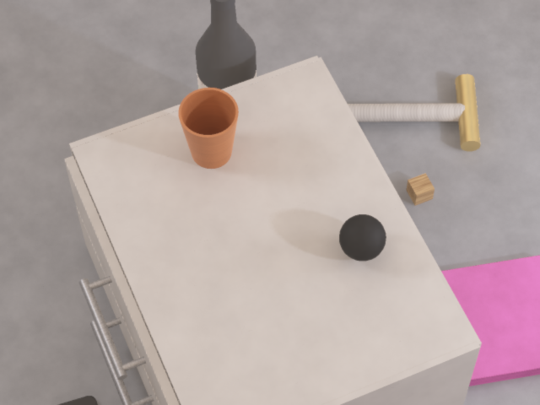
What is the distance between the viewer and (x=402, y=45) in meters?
1.958

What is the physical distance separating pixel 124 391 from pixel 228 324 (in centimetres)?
20.6

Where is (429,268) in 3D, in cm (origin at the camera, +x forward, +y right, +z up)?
(152.0, 17.6, -7.3)

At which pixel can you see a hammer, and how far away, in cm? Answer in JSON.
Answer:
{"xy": [432, 112], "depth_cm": 187.0}

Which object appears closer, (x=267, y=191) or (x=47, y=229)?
(x=267, y=191)

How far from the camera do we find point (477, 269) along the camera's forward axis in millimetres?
1749

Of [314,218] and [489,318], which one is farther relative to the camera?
[489,318]

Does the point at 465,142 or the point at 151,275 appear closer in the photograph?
the point at 151,275

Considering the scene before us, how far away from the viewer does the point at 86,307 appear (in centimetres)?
174.9

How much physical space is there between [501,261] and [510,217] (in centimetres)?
8.4

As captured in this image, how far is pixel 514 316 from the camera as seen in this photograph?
67.51 inches

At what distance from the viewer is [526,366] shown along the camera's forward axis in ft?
5.512

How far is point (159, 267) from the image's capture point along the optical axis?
152.3 cm

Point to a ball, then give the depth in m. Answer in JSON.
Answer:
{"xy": [362, 237], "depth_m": 1.485}

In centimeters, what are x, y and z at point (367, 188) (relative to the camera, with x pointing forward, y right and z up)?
(157.4, 11.1, 1.6)

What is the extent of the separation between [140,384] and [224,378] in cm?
26.7

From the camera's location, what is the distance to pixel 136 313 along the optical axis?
150.5 cm

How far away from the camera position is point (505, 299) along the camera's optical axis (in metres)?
1.727

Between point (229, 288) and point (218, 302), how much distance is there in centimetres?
2.0
